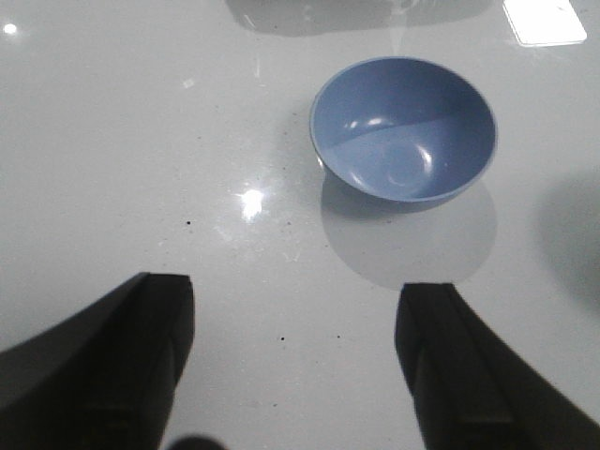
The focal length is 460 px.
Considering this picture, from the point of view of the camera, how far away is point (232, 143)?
1.280ft

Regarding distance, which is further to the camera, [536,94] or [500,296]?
[536,94]

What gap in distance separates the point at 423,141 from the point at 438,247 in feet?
0.309

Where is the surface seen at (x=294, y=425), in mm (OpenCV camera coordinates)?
(-4, 135, 287)

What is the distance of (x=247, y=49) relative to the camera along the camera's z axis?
44.5 cm

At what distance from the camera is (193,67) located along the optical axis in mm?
433

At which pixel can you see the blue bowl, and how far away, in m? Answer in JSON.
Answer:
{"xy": [403, 128], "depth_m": 0.390}

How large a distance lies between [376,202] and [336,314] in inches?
3.24

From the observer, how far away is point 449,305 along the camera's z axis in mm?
105

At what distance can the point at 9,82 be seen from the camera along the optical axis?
0.424 m

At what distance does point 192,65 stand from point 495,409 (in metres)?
0.417

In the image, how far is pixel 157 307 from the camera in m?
0.102

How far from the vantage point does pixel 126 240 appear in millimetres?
347

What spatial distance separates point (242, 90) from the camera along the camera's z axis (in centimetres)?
41.9

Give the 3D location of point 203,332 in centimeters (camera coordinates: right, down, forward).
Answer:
(-6.5, 8.5, 31.4)

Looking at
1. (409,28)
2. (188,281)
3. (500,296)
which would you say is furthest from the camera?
(409,28)

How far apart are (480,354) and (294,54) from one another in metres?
0.394

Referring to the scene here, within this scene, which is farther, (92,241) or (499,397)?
(92,241)
